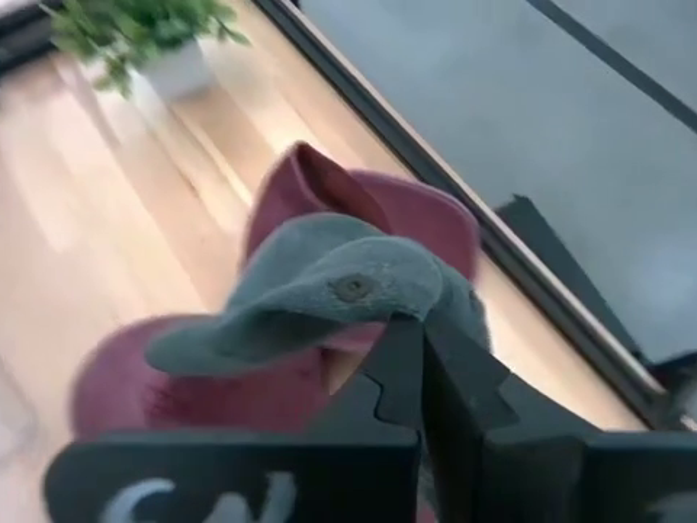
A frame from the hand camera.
In this picture, how far from the camera is pixel (253, 320) (cm)?
Roughly 13.0 centimeters.
Is pixel (655, 417) in excess of 60 centimeters from the lens? Yes or no?
No.
checking depth order, pixel (466, 487) or pixel (115, 291) nearer the camera?
I'd say pixel (466, 487).
Work out how far pixel (225, 221) is from the camera's viewpoint. Report lengths in cm.
It's about 47.5 centimeters away.
